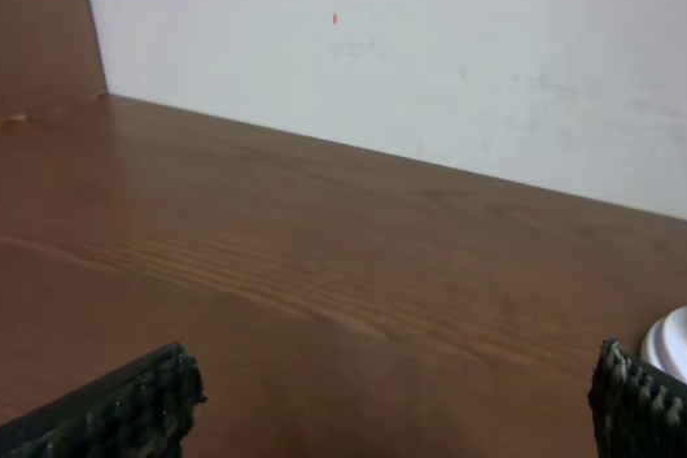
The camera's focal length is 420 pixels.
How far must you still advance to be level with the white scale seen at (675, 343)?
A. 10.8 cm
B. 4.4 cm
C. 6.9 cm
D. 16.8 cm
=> D
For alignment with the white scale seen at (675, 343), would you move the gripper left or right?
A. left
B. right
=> B
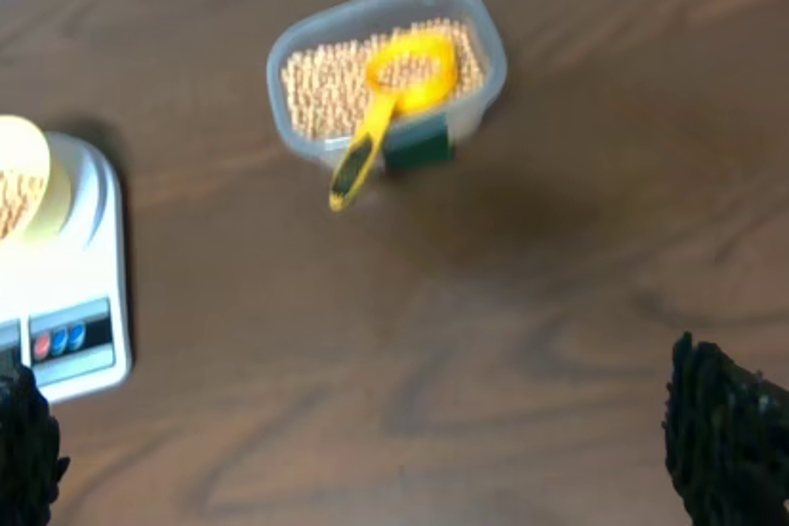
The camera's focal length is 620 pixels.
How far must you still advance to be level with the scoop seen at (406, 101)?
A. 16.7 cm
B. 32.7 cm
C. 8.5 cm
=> B
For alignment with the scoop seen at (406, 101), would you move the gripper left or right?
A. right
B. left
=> A
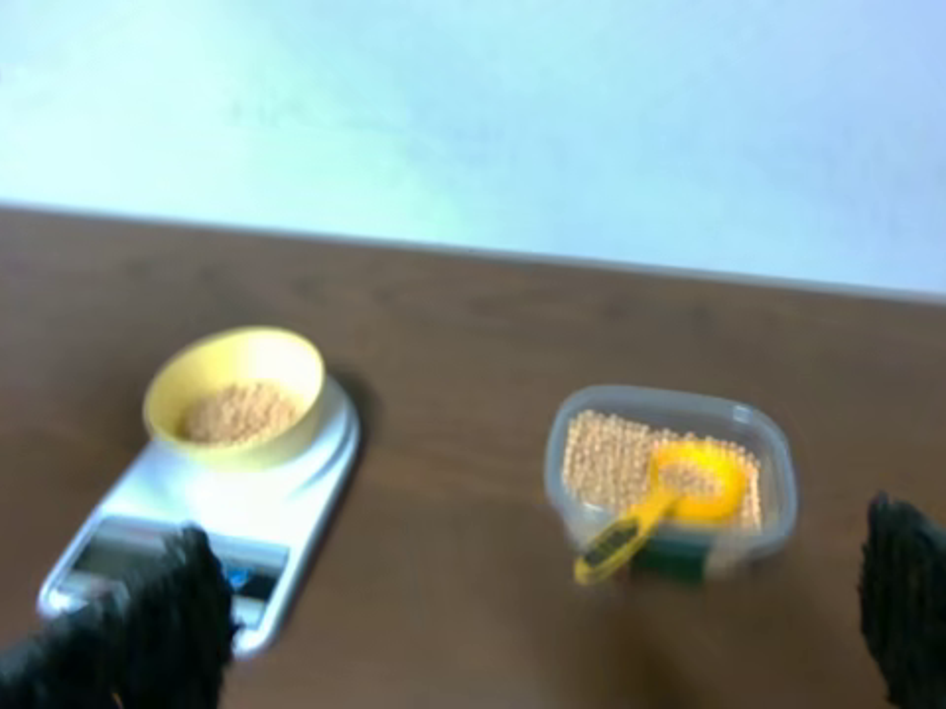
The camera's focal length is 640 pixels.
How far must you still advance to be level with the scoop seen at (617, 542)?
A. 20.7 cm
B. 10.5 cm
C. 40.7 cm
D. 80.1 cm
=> A
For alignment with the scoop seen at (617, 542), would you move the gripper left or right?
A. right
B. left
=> A
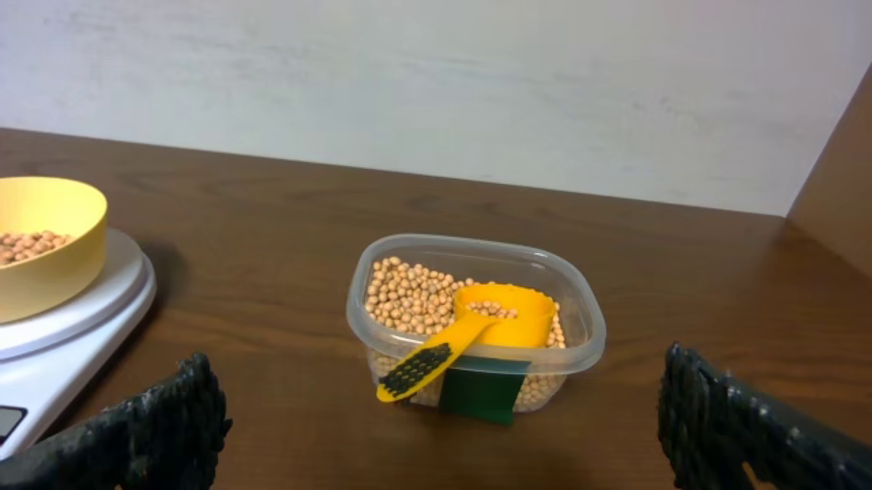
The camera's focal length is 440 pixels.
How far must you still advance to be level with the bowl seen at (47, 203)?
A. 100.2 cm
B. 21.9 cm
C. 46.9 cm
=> B
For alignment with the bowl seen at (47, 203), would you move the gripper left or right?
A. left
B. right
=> A
